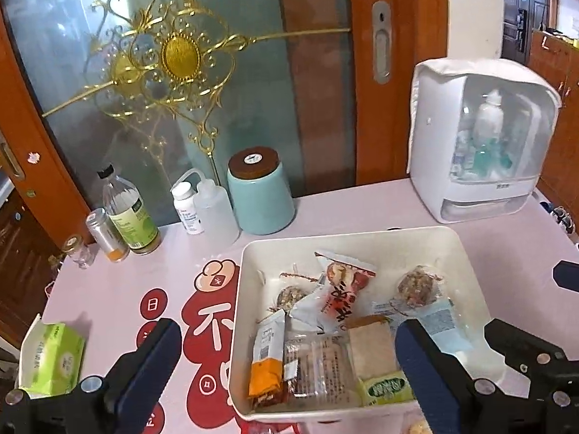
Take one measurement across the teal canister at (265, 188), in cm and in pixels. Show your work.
Physical size ~ 10.2 cm
Opposite edges: (232, 199), (288, 182)
Apparent size = sqrt((288 - 232)**2 + (199 - 182)**2) = 59 px
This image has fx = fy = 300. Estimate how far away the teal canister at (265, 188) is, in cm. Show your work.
Distance = focal length * physical size / apparent size = 300 * 10.2 / 59 = 51.9 cm
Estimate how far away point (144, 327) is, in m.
0.462
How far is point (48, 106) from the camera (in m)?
0.410
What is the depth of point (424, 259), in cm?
45.7
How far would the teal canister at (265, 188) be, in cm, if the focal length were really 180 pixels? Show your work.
Distance = focal length * physical size / apparent size = 180 * 10.2 / 59 = 31.1 cm
